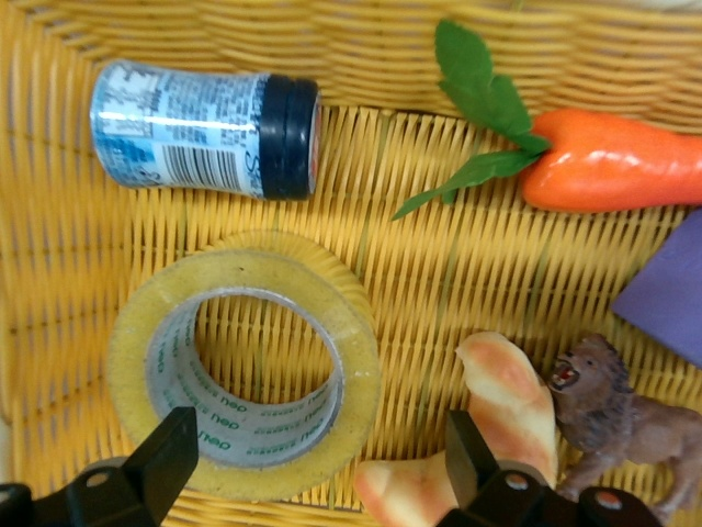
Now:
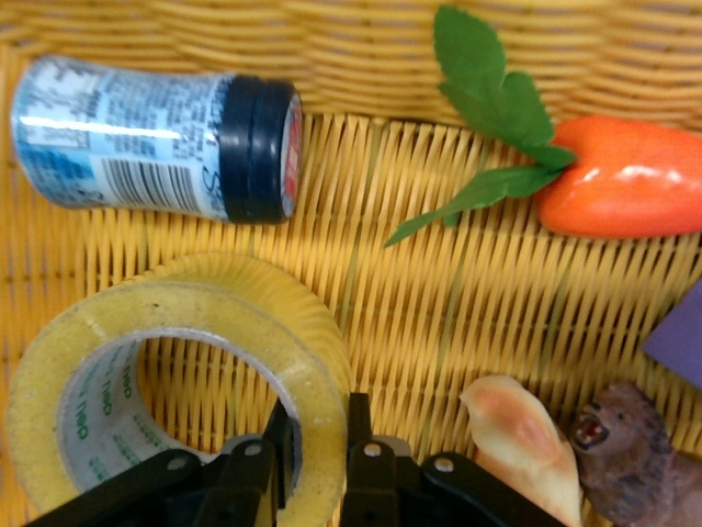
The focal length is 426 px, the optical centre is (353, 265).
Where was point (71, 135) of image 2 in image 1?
[138, 126]
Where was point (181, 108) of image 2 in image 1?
[227, 103]
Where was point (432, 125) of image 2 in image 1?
[433, 116]
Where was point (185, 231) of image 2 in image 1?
[220, 207]
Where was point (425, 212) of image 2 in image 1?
[426, 190]
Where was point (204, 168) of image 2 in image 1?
[247, 153]
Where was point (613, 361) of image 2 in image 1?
[587, 320]
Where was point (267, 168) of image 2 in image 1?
[298, 153]
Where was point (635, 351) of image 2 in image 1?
[606, 311]
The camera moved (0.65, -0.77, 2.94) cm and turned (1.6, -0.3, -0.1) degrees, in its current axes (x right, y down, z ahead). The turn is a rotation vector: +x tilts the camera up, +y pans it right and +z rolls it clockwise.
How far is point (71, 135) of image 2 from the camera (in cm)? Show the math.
In image 1: (138, 126)
Lens distortion: small
With the camera's turn undone = (138, 126) rotated by (-1.6, 0.3, 0.1) degrees = (143, 139)
Parallax in x = 143 - 71 = 72 px
Pixels from centre = 143 - 353 = -210 px
Depth = (focal length * move right - pixels from centre * move ahead) / parallax = (426 * 0.65 - (-210) * 2.94) / 72 = (276.9 - (-617.4)) / 72 = 894.3 / 72 = 12.4 cm
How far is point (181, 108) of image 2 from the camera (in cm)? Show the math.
In image 1: (227, 103)
Lens distortion: small
With the camera's turn undone = (227, 103) rotated by (-1.6, 0.3, 0.1) degrees = (231, 116)
Parallax in x = 231 - 181 = 50 px
Pixels from centre = 231 - 353 = -122 px
Depth = (focal length * move right - pixels from centre * move ahead) / parallax = (426 * 0.65 - (-122) * 2.94) / 50 = (276.9 - (-358.68)) / 50 = 635.58 / 50 = 12.7 cm
